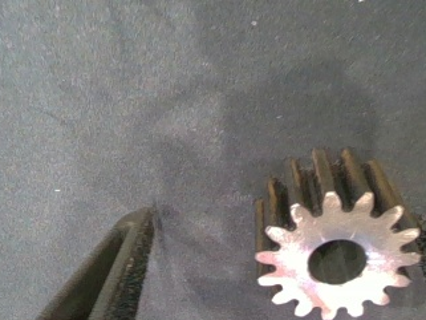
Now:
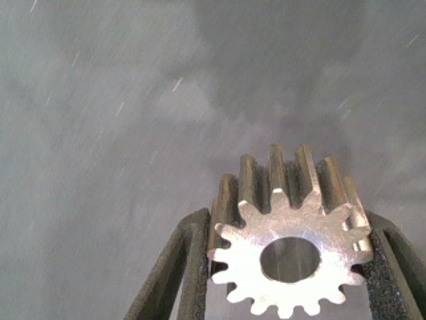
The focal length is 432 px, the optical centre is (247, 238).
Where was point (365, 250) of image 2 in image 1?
moved
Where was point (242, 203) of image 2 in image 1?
moved
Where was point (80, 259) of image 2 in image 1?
hidden
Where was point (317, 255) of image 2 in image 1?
moved
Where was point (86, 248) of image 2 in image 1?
hidden
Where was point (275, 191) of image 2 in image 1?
moved
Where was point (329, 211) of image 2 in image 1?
moved
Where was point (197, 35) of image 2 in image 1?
out of view
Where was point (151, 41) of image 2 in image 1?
out of view
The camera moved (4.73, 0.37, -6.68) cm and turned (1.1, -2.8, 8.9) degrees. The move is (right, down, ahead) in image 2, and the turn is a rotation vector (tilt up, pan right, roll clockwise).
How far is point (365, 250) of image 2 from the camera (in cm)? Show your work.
Same point in image 1: it moved, so can't triangulate
Depth ≈ 10.6 cm
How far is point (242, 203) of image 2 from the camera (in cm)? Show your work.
Same point in image 1: it moved, so can't triangulate
Depth ≈ 10.0 cm
